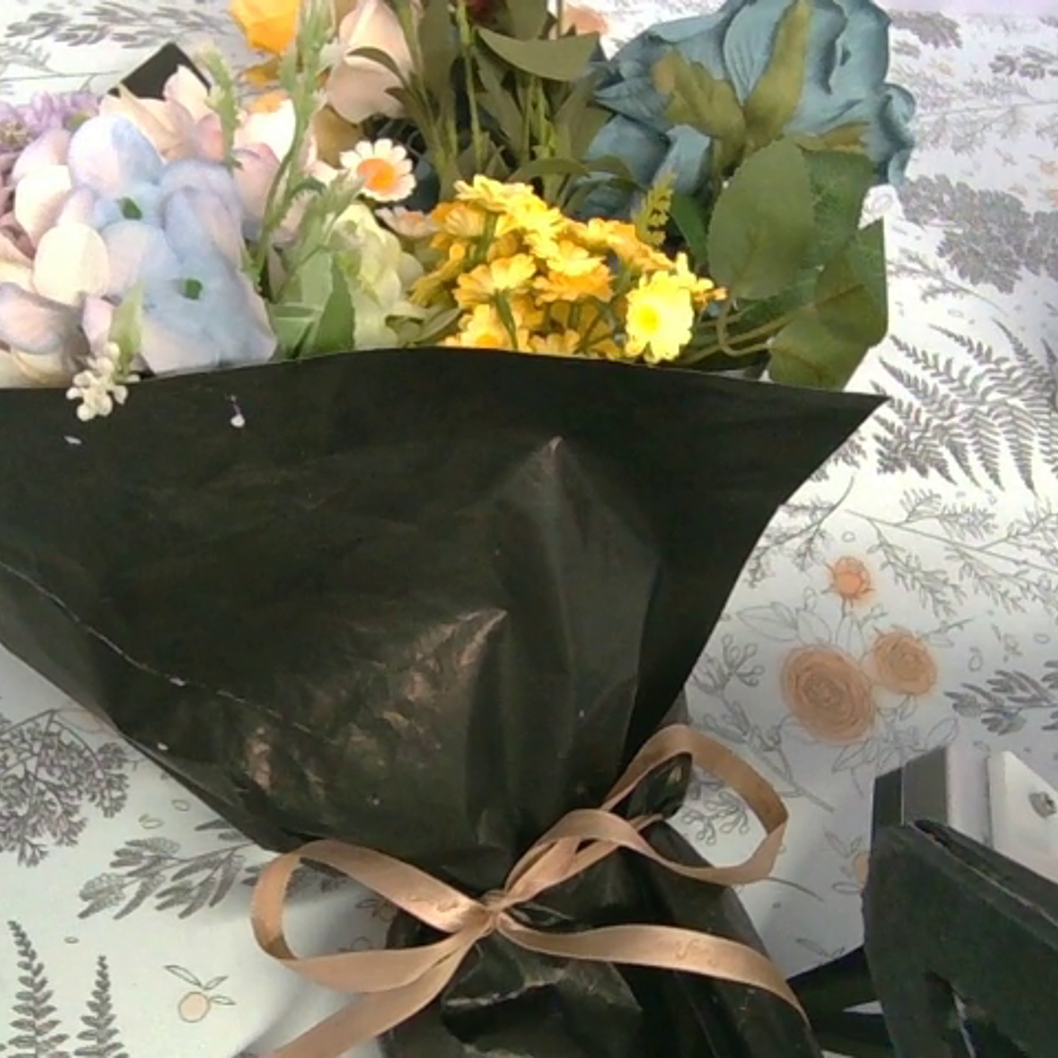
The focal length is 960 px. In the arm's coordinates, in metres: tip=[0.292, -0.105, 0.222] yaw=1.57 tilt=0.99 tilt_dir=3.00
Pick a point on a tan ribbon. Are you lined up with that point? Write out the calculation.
Tan ribbon: pixel (397, 979)
Spot straight below the gripper: (272, 1014)
Error right in the picture ≈ 0.030 m
Error up in the picture ≈ 0.006 m
Picture right, in the arm's axes = (cos(yaw), sin(yaw)) = (cos(1.57), sin(1.57)) = (0.001, 1.000)
Picture up, in the arm's axes = (-sin(yaw), cos(yaw)) = (-1.000, 0.001)
Move = error right × picture right + error up × picture up = 0.030 × (0.001, 1.000) + 0.006 × (-1.000, 0.001) = (-0.006, 0.030) m
New position = tip + move = (0.292, -0.105) + (-0.006, 0.030) = (0.286, -0.075) m
Distance to move = √((-0.006)² + 0.030²) = 0.031 m
Lined up (within 0.02 m)? 0.031 ≥ 0.02, so no
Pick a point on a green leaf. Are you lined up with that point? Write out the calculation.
Green leaf: pixel (554, 60)
Spot straight below the gripper: (272, 1014)
Error right in the picture ≈ 0.061 m
Error up in the picture ≈ 0.265 m
Picture right, in the arm's axes = (cos(yaw), sin(yaw)) = (cos(1.57), sin(1.57)) = (0.001, 1.000)
Picture up, in the arm's axes = (-sin(yaw), cos(yaw)) = (-1.000, 0.001)
Move = error right × picture right + error up × picture up = 0.061 × (0.001, 1.000) + 0.265 × (-1.000, 0.001) = (-0.265, 0.061) m
New position = tip + move = (0.292, -0.105) + (-0.265, 0.061) = (0.027, -0.044) m
Distance to move = √((-0.265)² + 0.061²) = 0.272 m
Lined up (within 0.02 m)? 0.272 ≥ 0.02, so no
